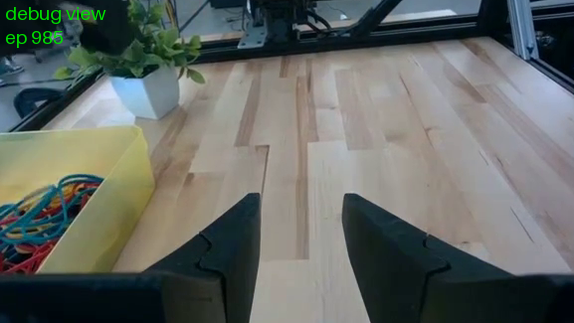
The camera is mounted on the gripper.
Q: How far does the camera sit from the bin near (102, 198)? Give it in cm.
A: 25.0 cm or so.
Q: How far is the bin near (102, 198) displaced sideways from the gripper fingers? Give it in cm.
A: Maybe 14.4 cm to the left.
